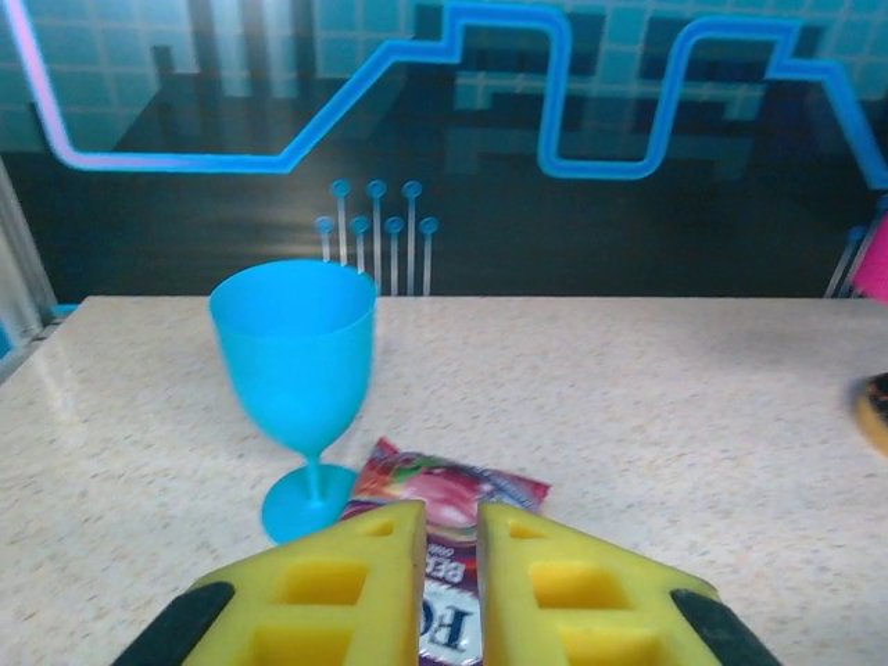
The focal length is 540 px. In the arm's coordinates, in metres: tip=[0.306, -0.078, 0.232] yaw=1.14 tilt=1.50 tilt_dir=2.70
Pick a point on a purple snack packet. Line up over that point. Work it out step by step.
Purple snack packet: pixel (447, 500)
Spot straight below the gripper: below the image
Gap right in the image ≈ 0.010 m
Gap up in the image ≈ 0.174 m
Image right, in the arm's axes = (cos(yaw), sin(yaw)) = (cos(1.14), sin(1.14)) = (0.418, 0.909)
Image up, in the arm's axes = (-sin(yaw), cos(yaw)) = (-0.909, 0.418)
Move = gap right × image right + gap up × image up = 0.010 × (0.418, 0.909) + 0.174 × (-0.909, 0.418) = (-0.154, 0.082) m
New position = tip + move = (0.306, -0.078) + (-0.154, 0.082) = (0.152, 0.004) m
Length of the move = √((-0.154)² + 0.082²) = 0.174 m
Lined up to begin with (within 0.02 m)? 0.174 ≥ 0.02, so no
